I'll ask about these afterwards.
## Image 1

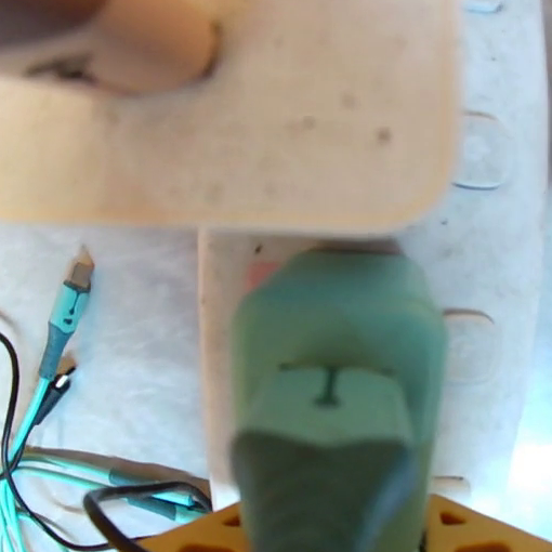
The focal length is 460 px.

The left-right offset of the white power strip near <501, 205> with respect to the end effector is 0.034 m right.
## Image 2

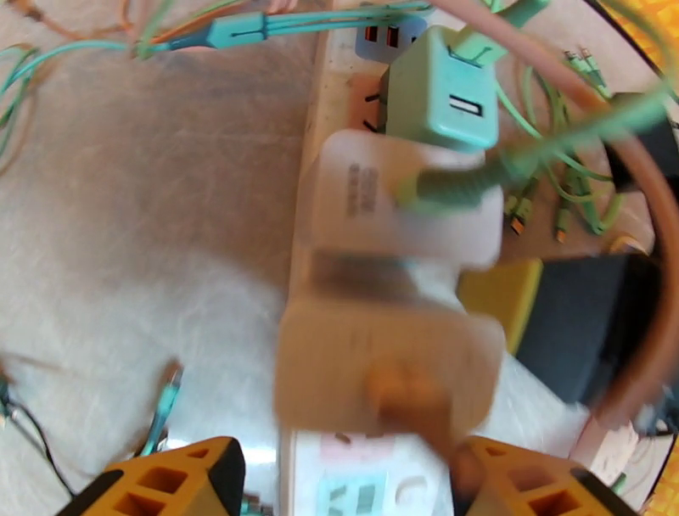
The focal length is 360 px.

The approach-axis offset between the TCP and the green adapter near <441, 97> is 0.041 m.
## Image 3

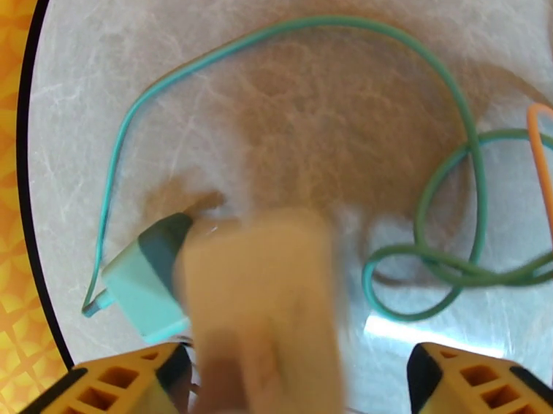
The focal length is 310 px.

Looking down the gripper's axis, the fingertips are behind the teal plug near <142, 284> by 0.022 m.
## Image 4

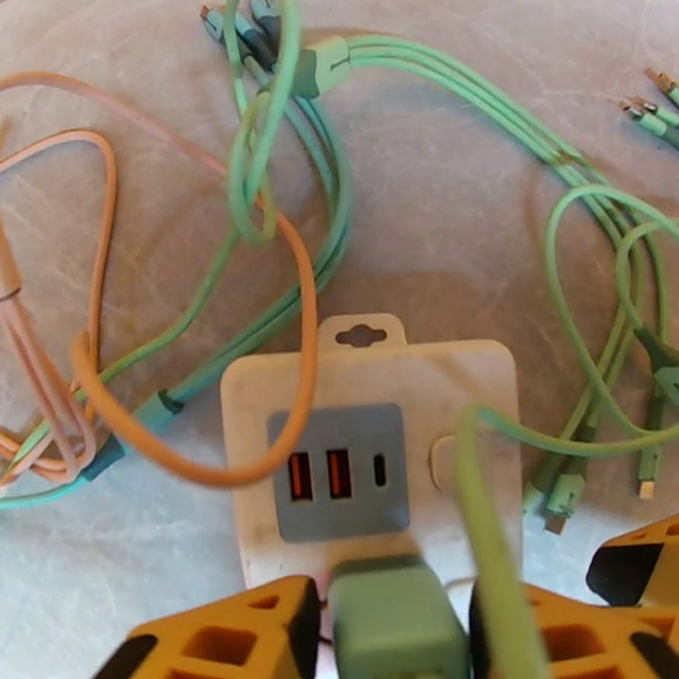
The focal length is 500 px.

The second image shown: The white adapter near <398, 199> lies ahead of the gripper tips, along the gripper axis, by 0.020 m.
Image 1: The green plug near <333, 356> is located 0.049 m from the end effector's fingertips.
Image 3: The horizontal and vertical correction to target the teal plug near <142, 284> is 0.061 m left and 0.008 m up.
